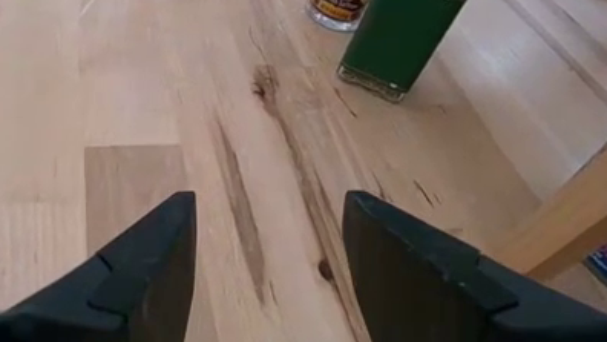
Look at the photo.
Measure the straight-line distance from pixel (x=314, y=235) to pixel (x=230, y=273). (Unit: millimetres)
43 mm.
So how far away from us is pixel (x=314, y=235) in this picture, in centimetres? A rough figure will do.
22 cm.
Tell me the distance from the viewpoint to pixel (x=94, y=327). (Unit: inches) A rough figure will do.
2 in.
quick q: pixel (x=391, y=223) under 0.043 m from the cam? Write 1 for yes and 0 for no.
0
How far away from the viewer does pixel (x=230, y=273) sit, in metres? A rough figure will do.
0.20 m.
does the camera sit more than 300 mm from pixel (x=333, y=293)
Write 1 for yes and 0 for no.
0
